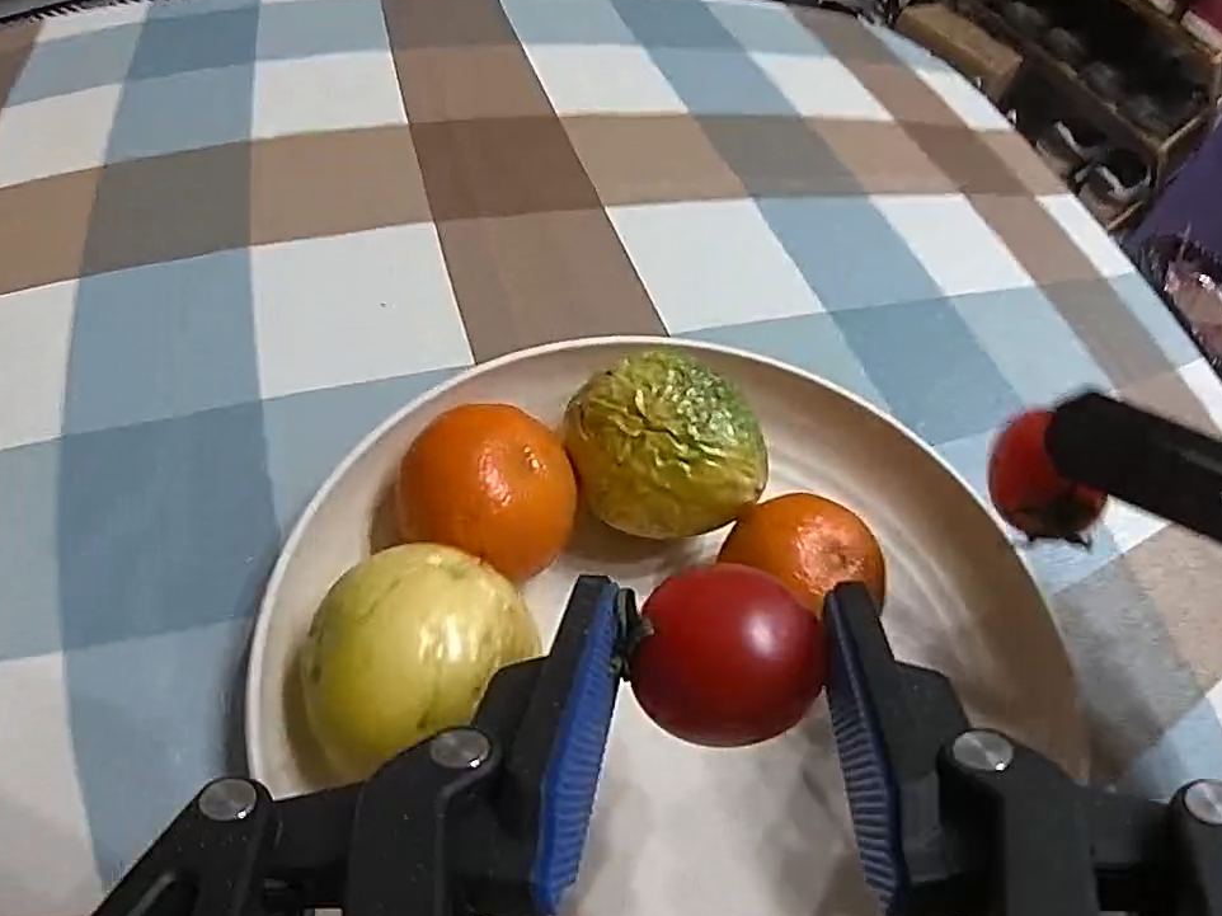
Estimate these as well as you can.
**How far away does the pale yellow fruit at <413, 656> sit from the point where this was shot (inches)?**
Around 5.7 in.

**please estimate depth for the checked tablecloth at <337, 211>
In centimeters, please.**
That's 29.2 cm.

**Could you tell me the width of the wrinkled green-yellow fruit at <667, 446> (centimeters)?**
About 5.1 cm, judging by the image.

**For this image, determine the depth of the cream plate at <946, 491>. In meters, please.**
I'd estimate 0.258 m.

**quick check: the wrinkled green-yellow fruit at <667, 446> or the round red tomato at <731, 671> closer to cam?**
It looks like the round red tomato is nearer.

